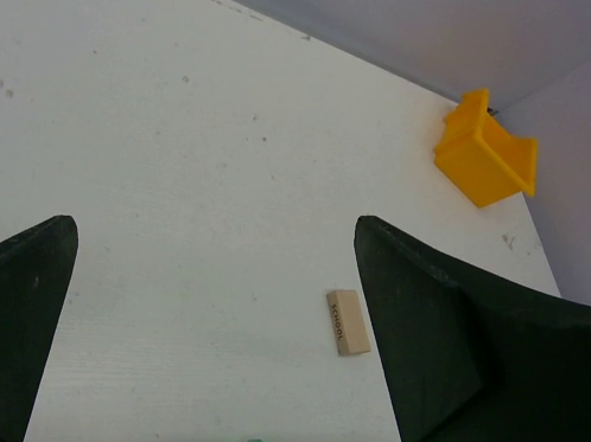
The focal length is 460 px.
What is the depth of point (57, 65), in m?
0.425
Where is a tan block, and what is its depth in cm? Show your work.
Pixel: (351, 337)
Edge pixels: (341, 290), (355, 354)
Apparent size = √((355 - 341)² + (354 - 290)²) = 66 px
Real size ≈ 6.0 cm
Distance from the camera = focal length · real size / apparent size = 460 · 6.0 / 66 = 41.8 cm
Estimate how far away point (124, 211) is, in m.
0.393
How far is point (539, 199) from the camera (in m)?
0.777
